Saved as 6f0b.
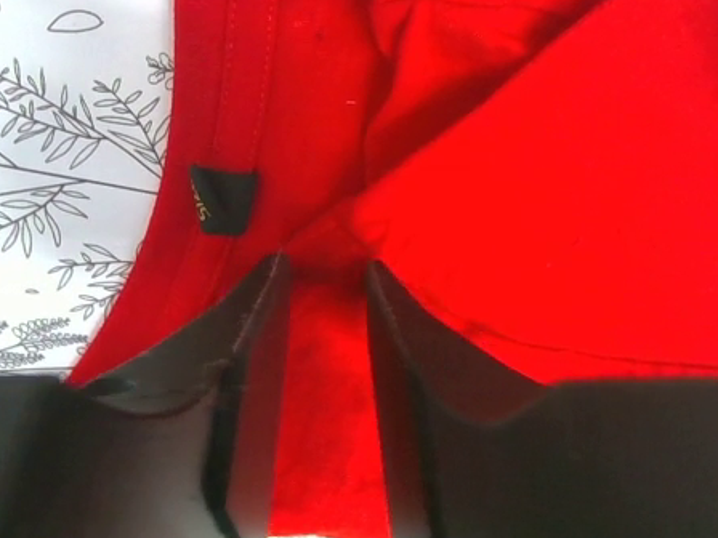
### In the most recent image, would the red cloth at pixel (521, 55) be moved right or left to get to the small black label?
left

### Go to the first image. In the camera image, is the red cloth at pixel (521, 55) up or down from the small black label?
up

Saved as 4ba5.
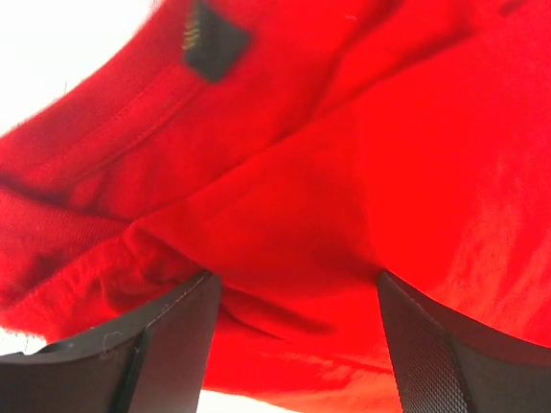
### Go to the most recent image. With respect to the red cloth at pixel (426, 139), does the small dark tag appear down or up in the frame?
up

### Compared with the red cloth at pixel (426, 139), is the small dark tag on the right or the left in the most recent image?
left

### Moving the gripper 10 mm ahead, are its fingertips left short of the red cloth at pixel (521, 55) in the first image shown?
yep

